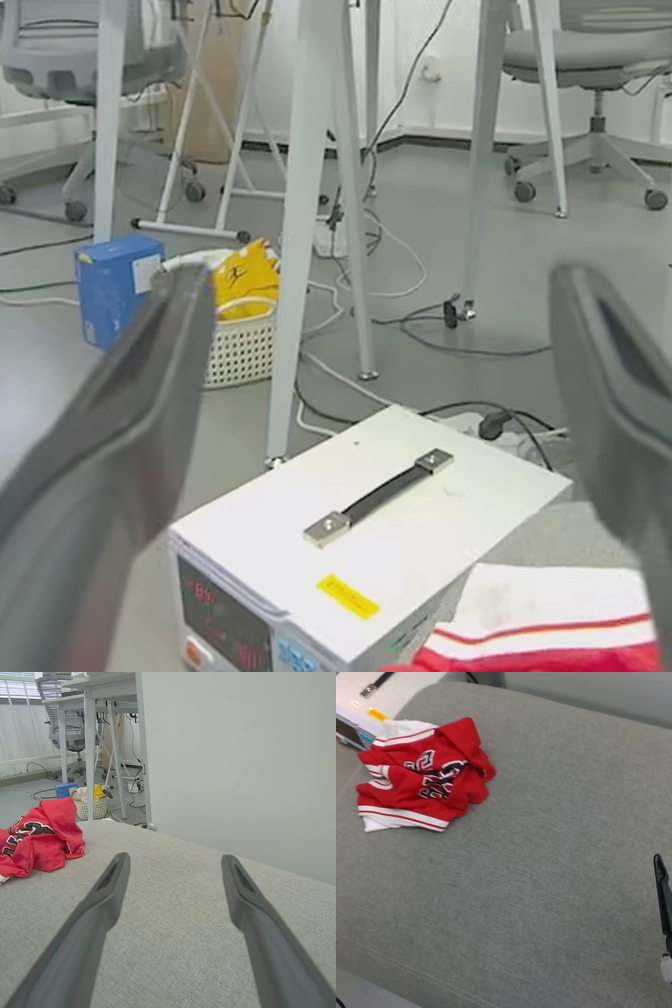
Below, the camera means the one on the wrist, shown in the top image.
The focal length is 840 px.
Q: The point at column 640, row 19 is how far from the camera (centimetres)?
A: Relative to the camera, the point at column 640, row 19 sits at a depth of 242.6 centimetres.
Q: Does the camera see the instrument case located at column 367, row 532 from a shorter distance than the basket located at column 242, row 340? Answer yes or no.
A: yes
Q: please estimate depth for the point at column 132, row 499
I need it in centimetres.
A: The distance between the lens and the point at column 132, row 499 is 7.9 centimetres.
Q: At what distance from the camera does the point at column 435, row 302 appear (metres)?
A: The point at column 435, row 302 lies at roughly 1.810 metres from the camera.
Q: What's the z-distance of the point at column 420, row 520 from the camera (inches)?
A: In this image, the depth of the point at column 420, row 520 is roughly 33.0 inches.
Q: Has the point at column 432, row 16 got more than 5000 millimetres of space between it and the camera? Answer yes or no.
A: no
